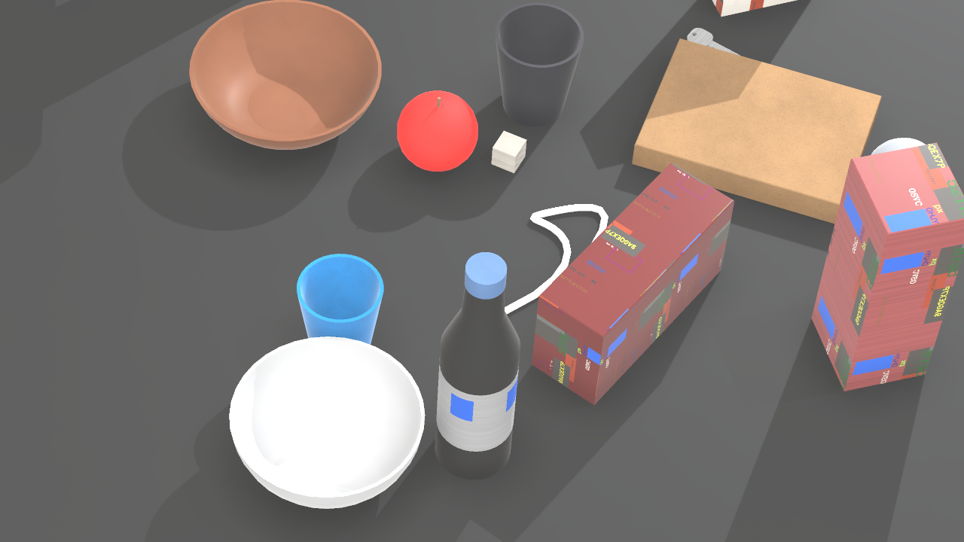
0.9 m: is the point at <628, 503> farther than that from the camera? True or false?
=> True.
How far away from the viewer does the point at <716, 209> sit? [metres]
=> 2.01 m.
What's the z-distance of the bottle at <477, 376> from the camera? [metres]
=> 1.84 m.
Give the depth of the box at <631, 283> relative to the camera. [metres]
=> 1.96 m.
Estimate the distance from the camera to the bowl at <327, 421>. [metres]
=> 1.97 m.
